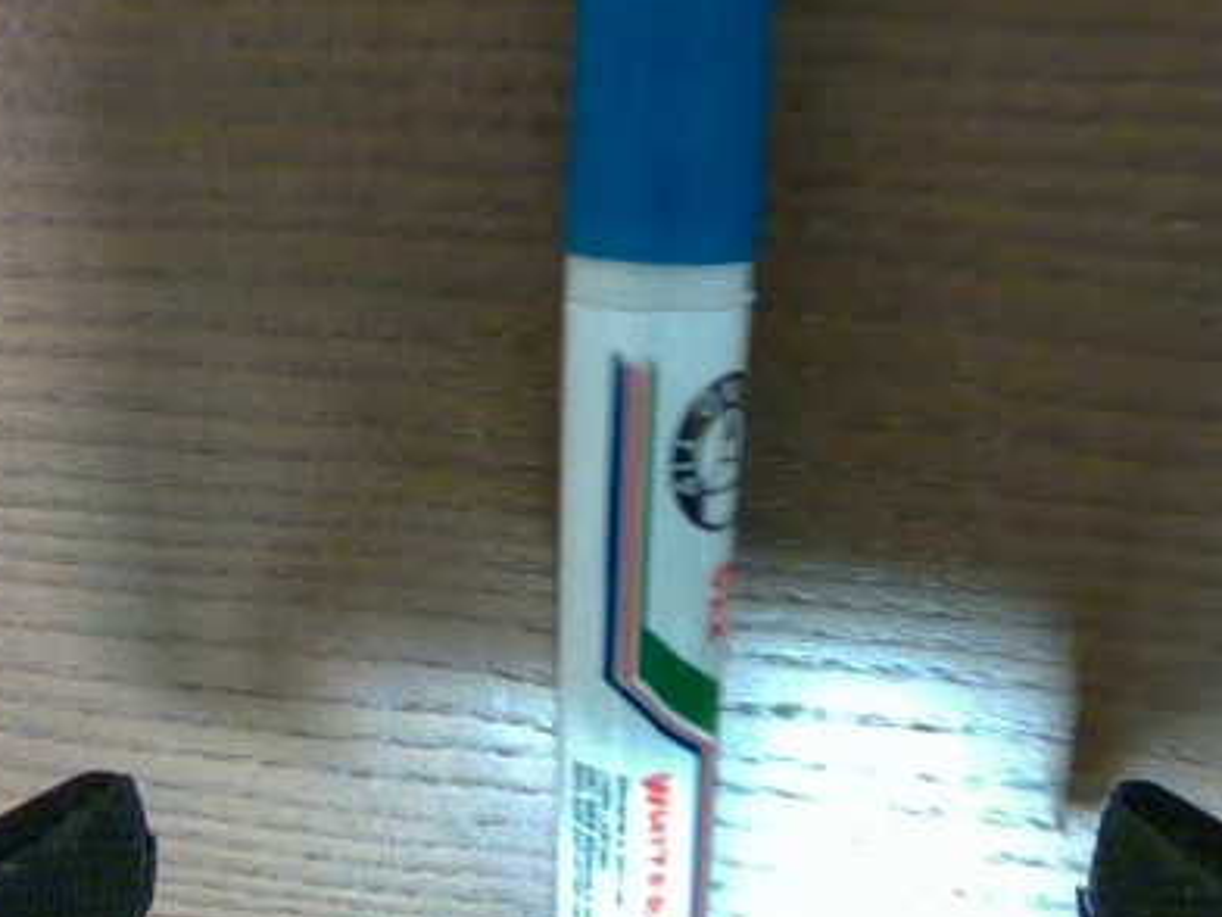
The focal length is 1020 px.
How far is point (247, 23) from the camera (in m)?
0.088
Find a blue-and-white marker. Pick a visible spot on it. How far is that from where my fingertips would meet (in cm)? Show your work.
Where the fingertips would meet: at (600, 835), depth ~ 9.5 cm
Blue-and-white marker: at (674, 7), depth ~ 7.0 cm
Forward = object depth - fingertip depth = 7.0 - 9.5 = -2.5 cm
Right of the fingertips ~ 0.5 cm
Down from the fingertips ~ -6.6 cm
Distance = sqrt(forward**2 + right**2 + down**2) = sqrt((-2.5)**2 + 0.5**2 + (-6.6)**2) = 7.1 cm
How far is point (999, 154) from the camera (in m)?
0.084
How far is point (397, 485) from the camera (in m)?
0.100
